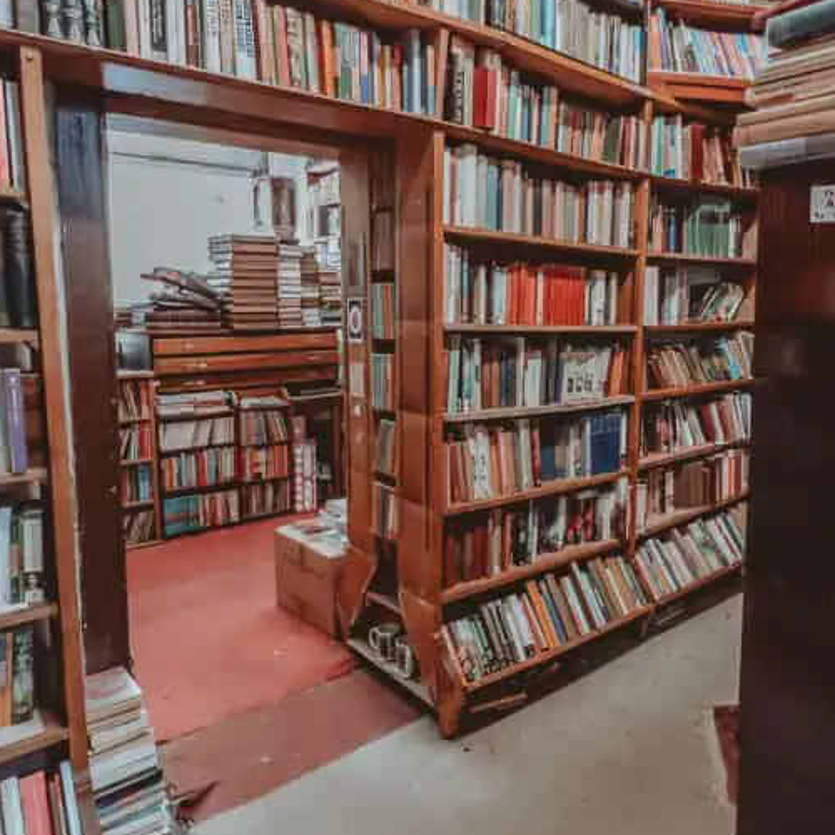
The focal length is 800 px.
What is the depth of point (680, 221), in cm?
265.0
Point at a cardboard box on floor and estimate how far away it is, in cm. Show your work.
Pixel: (309, 571)
Opposite edges: (306, 521), (314, 627)
Size in pixels = sqrt((314 - 306)^2 + (627 - 521)^2) = 106 px
Real size ≈ 34.0 cm
Distance from the camera = focal length * real size / size in pixels = 800 * 34.0 / 106 = 256.6 cm
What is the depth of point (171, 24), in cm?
144.0
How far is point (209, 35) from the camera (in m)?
1.483
